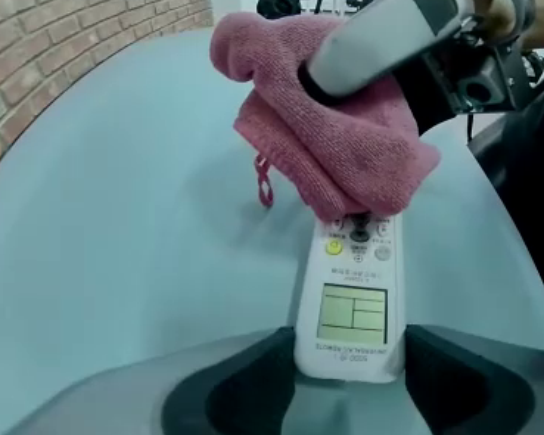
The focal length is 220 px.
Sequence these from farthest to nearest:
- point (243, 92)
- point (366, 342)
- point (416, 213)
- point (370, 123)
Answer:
1. point (243, 92)
2. point (416, 213)
3. point (370, 123)
4. point (366, 342)

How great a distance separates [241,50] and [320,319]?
127mm

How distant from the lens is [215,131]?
0.217 m

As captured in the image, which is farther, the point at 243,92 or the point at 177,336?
the point at 243,92

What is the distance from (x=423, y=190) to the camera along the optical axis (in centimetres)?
13.7

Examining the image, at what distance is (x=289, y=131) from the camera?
0.105 metres

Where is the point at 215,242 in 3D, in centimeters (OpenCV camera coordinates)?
(-3.5, 1.5, 14.4)

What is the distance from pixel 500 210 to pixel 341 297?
15.9 centimetres

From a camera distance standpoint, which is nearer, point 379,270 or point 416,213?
point 379,270

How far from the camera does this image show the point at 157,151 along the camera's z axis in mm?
215

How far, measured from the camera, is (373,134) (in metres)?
0.093

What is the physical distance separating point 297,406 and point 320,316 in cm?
5.3

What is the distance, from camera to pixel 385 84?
9.7 centimetres

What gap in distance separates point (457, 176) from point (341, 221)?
0.124m

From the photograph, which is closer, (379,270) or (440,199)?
(379,270)

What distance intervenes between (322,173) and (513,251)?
14.9cm

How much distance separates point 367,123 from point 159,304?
15.0 centimetres

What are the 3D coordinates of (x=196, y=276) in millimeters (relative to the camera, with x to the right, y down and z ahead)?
(-45, 34, 134)

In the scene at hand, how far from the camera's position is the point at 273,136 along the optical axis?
0.107m

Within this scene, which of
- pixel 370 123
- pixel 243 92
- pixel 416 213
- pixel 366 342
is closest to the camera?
pixel 366 342

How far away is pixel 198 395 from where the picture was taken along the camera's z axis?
0.125 feet

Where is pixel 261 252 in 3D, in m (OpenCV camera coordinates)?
(-0.006, 0.021, 0.134)

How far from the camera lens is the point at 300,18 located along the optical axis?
95 millimetres
